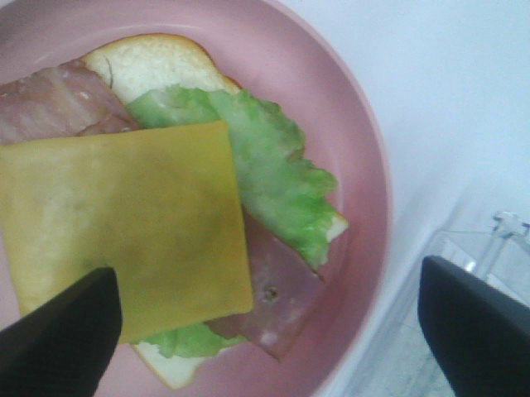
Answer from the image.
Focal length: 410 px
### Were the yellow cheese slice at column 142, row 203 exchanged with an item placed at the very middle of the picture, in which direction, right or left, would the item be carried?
left

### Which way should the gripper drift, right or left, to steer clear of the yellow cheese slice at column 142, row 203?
right

